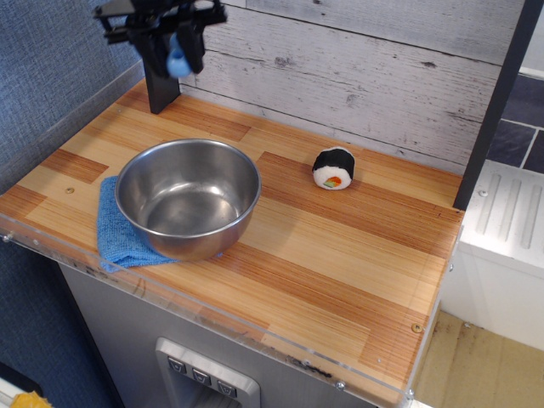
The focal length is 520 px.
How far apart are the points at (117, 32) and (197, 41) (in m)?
0.065
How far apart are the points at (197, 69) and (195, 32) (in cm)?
3.7
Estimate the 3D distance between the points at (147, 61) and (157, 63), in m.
0.008
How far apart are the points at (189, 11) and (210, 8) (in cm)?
1.7
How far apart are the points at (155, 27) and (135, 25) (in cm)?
1.5
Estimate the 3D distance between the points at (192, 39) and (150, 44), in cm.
3.5
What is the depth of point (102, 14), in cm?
40.0
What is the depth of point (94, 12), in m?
0.403
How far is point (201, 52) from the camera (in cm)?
42.1
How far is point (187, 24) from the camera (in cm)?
39.7
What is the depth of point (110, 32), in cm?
41.5
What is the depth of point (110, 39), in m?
0.418
